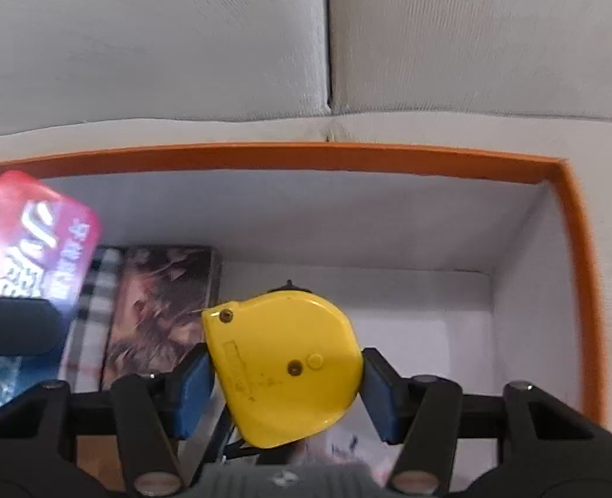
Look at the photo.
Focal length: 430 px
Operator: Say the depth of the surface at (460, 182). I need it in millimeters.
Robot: That's 180 millimeters.
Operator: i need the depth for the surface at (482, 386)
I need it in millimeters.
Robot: About 228 millimeters.
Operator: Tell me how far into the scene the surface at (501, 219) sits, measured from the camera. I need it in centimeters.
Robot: Roughly 20.3 centimeters.
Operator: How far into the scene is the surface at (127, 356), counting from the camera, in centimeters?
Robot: The depth is 23.4 centimeters.
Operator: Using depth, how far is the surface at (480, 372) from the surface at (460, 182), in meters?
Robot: Looks like 0.117 meters.
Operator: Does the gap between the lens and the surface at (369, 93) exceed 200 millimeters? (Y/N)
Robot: Y
